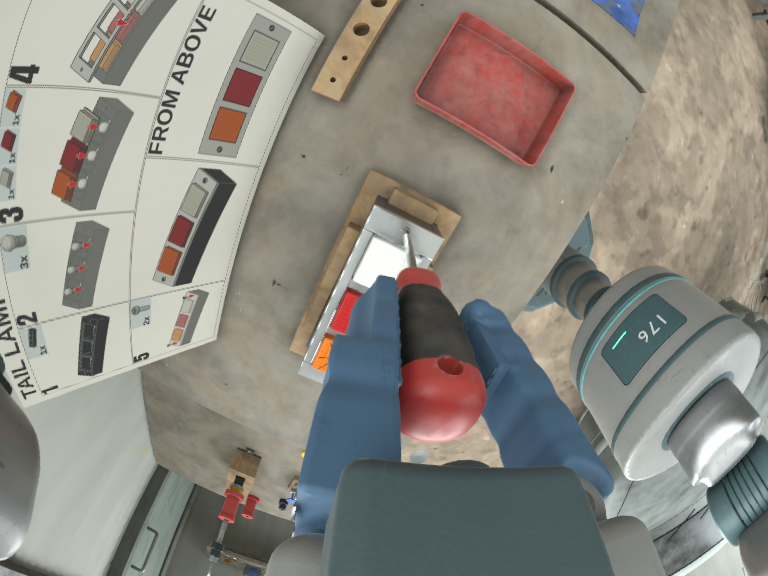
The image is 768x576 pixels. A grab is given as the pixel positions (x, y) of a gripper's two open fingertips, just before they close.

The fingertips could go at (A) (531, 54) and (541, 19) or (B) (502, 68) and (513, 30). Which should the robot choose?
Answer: B

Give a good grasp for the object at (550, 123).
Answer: [[509, 69], [515, 34]]

